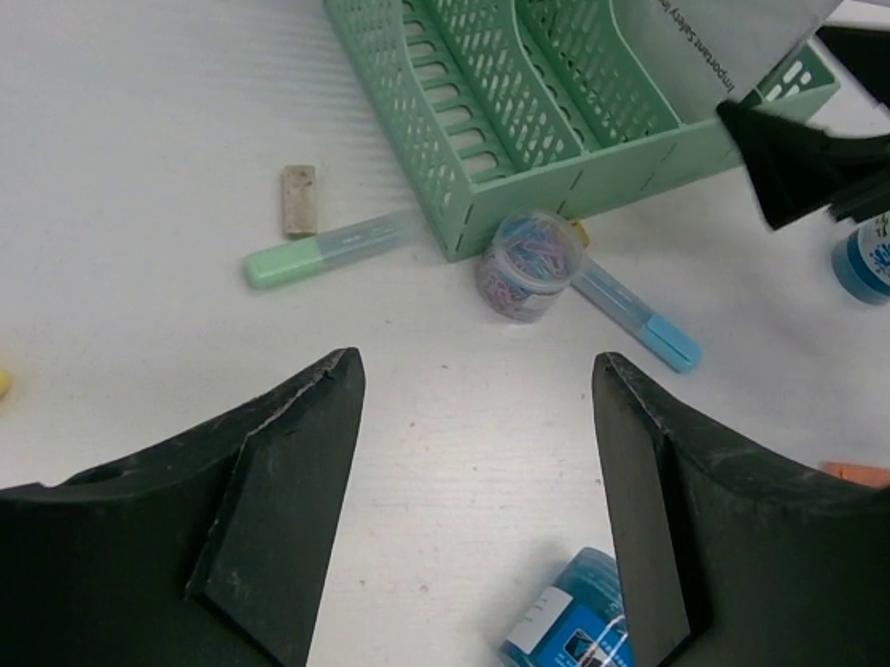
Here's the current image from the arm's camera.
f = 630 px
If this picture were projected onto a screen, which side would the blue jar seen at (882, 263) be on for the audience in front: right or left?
right
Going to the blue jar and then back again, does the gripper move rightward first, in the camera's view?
yes
